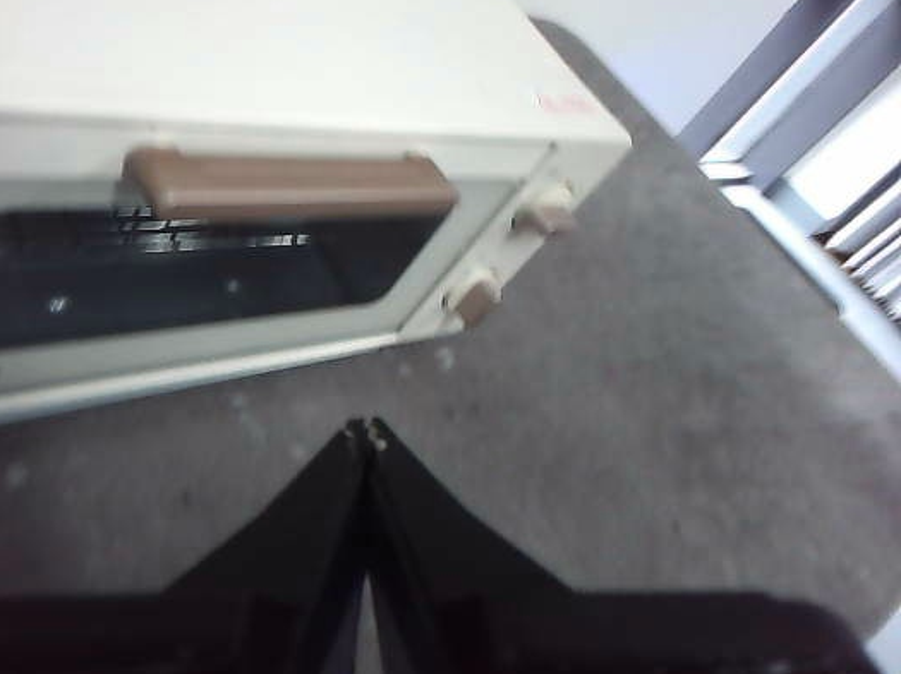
<question>how far is the oven handle at x=217, y=187 in front of gripper along the direction its pointing
I need it in m. Answer in JSON.</question>
<answer>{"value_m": 0.152}</answer>
<question>Estimate how far the oven handle at x=217, y=187 sits to the left or right of the gripper tips. I need it in m. Answer in JSON. Count right as positive.</question>
<answer>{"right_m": -0.051}</answer>
<question>I want to point straight at the oven handle at x=217, y=187. In my camera view, up or down? Answer in JSON.</question>
<answer>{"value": "up"}</answer>
